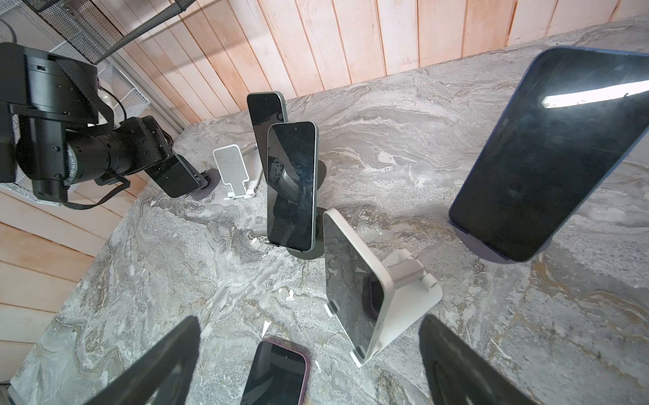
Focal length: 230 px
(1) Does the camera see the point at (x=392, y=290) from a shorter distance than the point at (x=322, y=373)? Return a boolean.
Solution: True
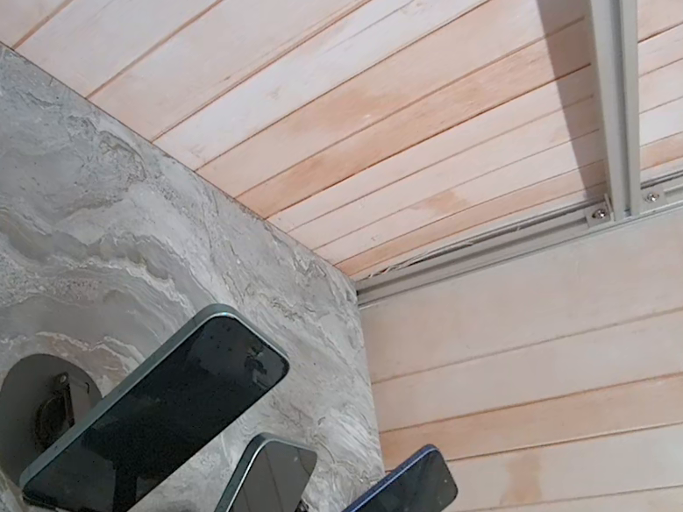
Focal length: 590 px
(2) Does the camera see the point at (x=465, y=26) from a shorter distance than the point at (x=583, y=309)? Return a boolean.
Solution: True
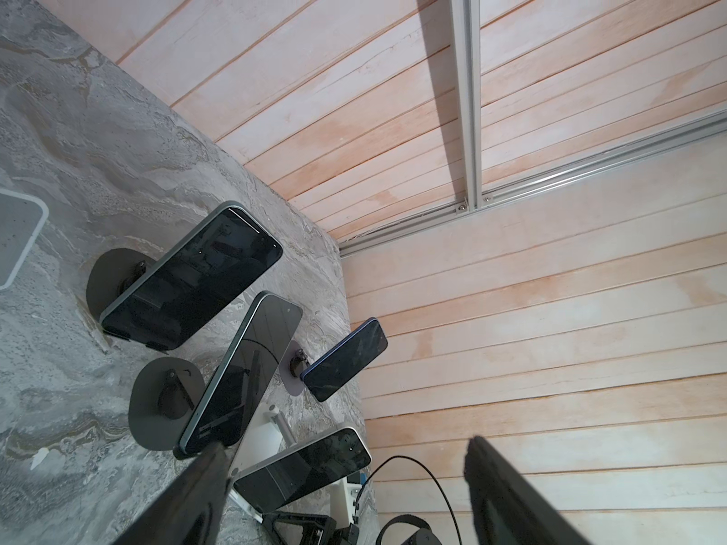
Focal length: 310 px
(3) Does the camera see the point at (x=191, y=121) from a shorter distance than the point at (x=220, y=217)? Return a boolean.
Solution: False
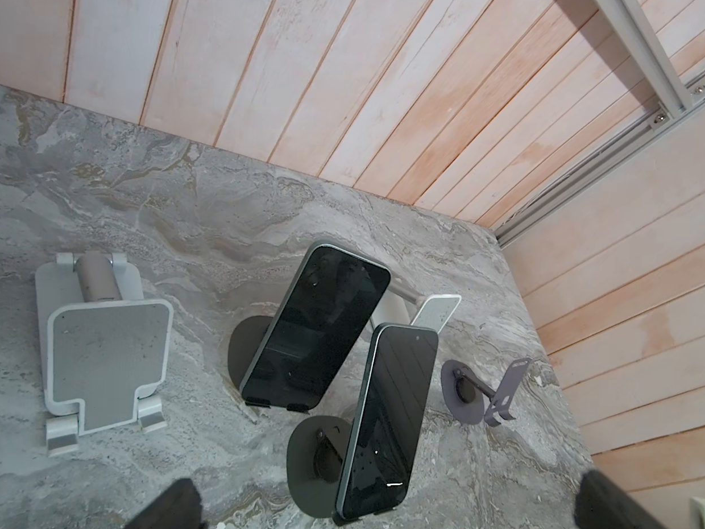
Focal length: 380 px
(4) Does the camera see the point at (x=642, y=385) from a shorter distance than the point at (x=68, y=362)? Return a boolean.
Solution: False
